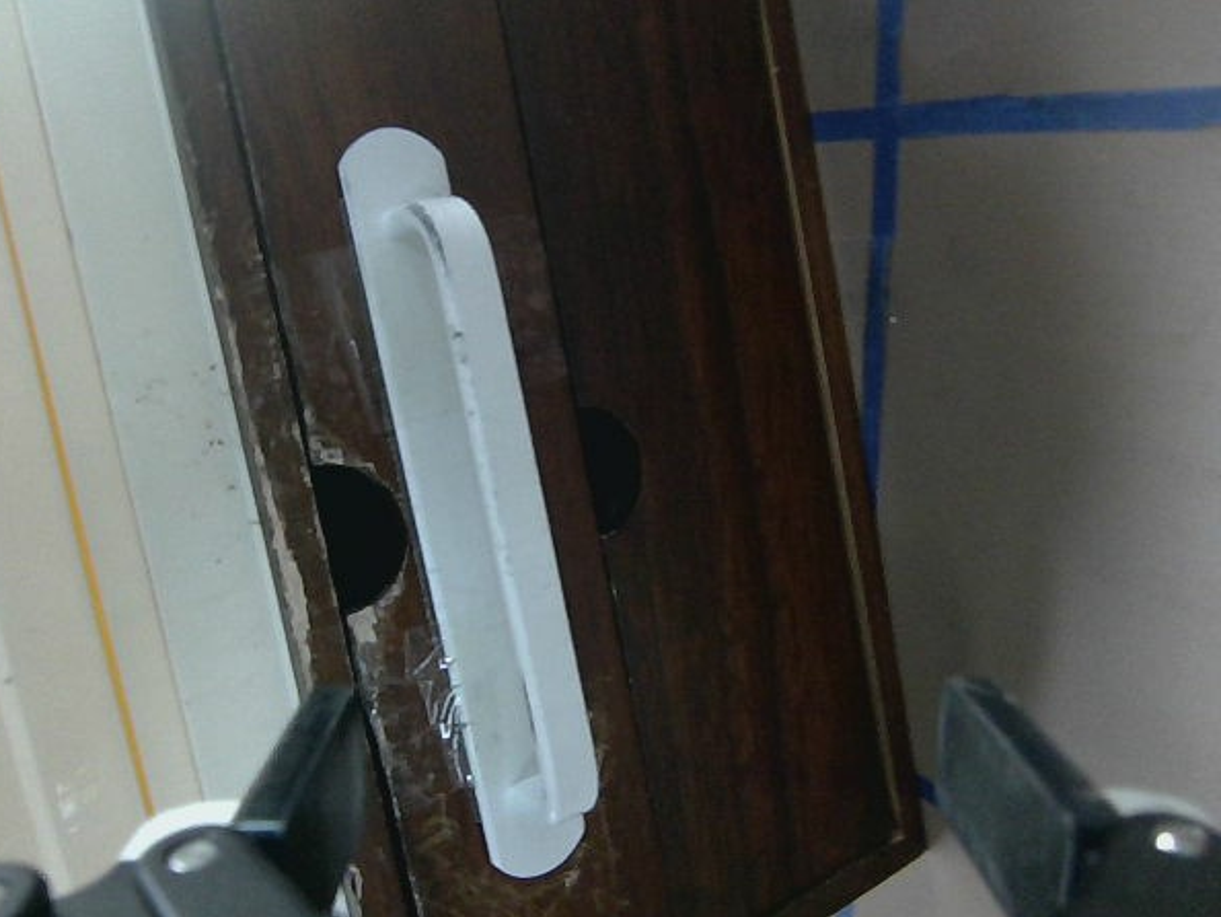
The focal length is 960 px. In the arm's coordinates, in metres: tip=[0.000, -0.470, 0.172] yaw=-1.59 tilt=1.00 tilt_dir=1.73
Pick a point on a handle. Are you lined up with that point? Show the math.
Handle: at (420, 237)
Going straight down, the gripper lands at: (1211, 465)
Gap right in the picture ≈ -0.118 m
Gap up in the picture ≈ 0.060 m
Picture right, in the arm's axes = (cos(yaw), sin(yaw)) = (cos(-1.59), sin(-1.59)) = (-0.019, -1.000)
Picture up, in the arm's axes = (-sin(yaw), cos(yaw)) = (1.000, -0.019)
Move = gap right × picture right + gap up × picture up = -0.118 × (-0.019, -1.000) + 0.060 × (1.000, -0.019) = (0.062, 0.117) m
Goal = tip + move = (0.000, -0.470) + (0.062, 0.117) = (0.062, -0.353) m
Length of the move = √(0.062² + 0.117²) = 0.132 m
Lined up (within 0.02 m)? 0.132 ≥ 0.02, so no
